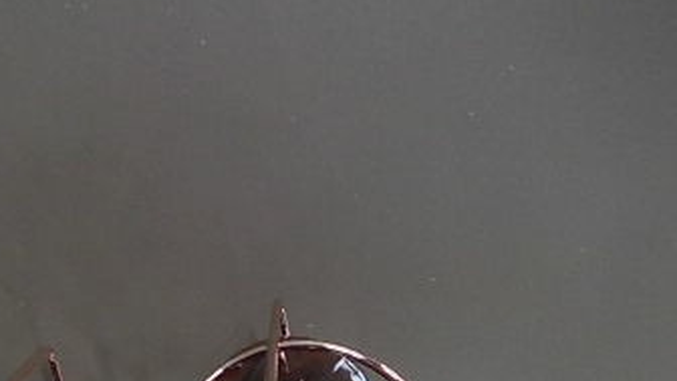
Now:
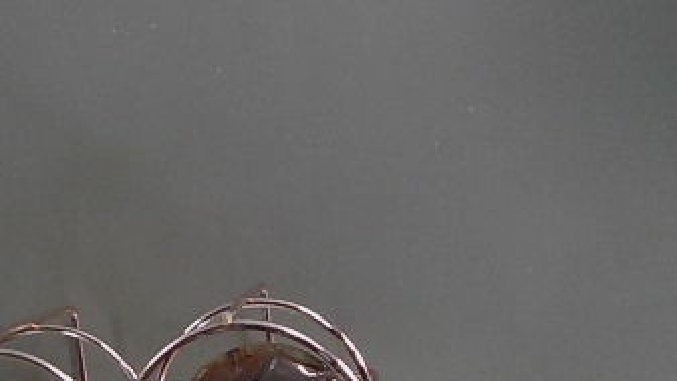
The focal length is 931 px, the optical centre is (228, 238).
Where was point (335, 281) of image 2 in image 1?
[358, 283]
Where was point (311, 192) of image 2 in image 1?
[324, 182]
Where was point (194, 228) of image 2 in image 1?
[187, 238]
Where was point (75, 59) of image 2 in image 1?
[22, 43]
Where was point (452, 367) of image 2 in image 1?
[495, 367]
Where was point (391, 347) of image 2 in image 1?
[426, 352]
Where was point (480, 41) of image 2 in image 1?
out of view
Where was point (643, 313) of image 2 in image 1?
out of view
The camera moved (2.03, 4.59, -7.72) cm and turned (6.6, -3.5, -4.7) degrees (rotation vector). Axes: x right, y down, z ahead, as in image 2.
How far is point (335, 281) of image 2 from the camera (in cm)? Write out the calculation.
In image 1: (358, 283)
Lens distortion: small
Corrected for the turn = (358, 283) rotated by (-6.6, 3.5, 4.7) degrees = (410, 406)
Shift in y = 406 − 281 = 125 px
Pixels from centre = 406 − 238 = 168 px
Depth = (focal length × move down − pixels from centre × move ahead) / shift = (931 × 4.59 − 168 × (-7.72)) / 125 = (4273.29 − (-1296.96)) / 125 = 5570.25 / 125 = 44.6 cm
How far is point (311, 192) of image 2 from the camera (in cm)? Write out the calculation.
In image 1: (324, 182)
Lens distortion: small
Corrected for the turn = (324, 182) rotated by (-6.6, 3.5, 4.7) degrees = (382, 300)
Shift in y = 300 − 192 = 108 px
Pixels from centre = 300 − 238 = 62 px
Depth = (focal length × move down − pixels from centre × move ahead) / shift = (931 × 4.59 − 62 × (-7.72)) / 108 = (4273.29 − (-478.64)) / 108 = 4751.93 / 108 = 44.0 cm
